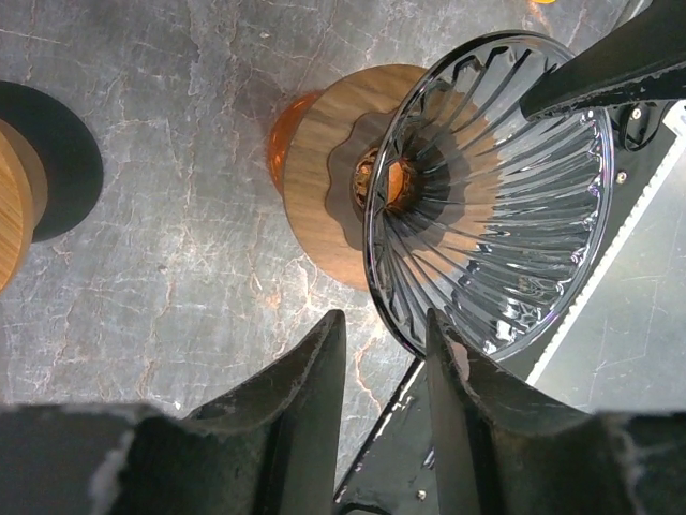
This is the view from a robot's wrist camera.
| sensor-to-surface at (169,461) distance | 38mm |
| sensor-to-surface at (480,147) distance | 182mm |
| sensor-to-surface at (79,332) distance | 327mm |
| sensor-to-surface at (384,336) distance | 385mm |
